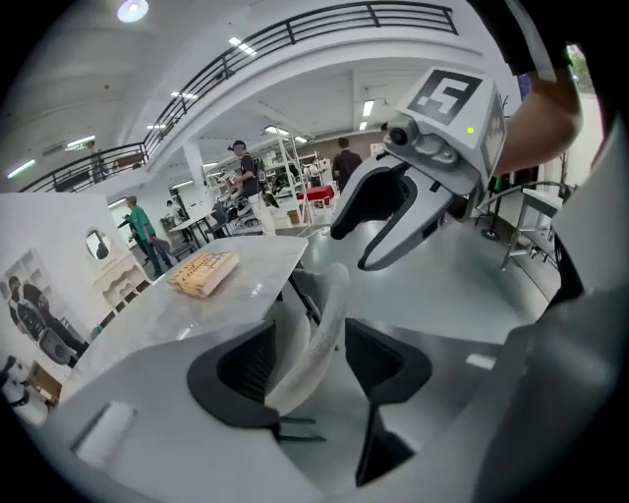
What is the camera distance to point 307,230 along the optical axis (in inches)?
100.40

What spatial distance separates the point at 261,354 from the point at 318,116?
5.53 meters

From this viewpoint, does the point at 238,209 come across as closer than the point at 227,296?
No

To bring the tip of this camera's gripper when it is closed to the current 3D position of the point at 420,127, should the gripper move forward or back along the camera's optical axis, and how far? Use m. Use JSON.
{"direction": "back", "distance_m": 0.021}

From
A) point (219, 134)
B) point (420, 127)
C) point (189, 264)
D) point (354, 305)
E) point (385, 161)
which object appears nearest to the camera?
point (420, 127)

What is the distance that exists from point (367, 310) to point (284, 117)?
4.84 metres

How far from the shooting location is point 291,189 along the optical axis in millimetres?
2411

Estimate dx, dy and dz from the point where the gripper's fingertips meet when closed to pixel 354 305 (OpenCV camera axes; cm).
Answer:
(36.3, 42.6, 106.8)

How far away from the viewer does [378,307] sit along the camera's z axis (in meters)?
1.09

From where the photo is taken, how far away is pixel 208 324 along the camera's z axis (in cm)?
27.8

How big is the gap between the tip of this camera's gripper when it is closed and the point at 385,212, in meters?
0.16

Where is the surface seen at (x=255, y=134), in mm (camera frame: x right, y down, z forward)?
(-1669, -3471, 3683)

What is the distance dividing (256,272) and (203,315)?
0.18 m

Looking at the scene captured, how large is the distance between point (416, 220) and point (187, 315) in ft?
1.65

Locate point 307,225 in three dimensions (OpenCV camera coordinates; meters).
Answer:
(-0.060, -0.433, 2.751)

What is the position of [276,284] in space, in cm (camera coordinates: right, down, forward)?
(-8.4, 9.0, 36.1)

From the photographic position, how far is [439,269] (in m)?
1.20

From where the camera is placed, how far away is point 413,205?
0.10m

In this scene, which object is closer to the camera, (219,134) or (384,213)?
(384,213)

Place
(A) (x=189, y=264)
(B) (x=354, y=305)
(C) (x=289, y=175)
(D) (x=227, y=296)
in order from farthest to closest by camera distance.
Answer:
(C) (x=289, y=175)
(B) (x=354, y=305)
(A) (x=189, y=264)
(D) (x=227, y=296)

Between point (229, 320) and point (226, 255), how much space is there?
9.11 inches

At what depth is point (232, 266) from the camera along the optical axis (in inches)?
17.11

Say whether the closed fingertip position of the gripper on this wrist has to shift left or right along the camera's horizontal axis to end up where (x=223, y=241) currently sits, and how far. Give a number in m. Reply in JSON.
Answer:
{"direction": "left", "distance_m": 0.474}

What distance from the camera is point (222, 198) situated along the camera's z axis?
113.72 inches

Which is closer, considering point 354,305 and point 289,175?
point 354,305

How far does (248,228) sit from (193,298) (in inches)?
125.87

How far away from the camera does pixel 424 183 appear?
102mm
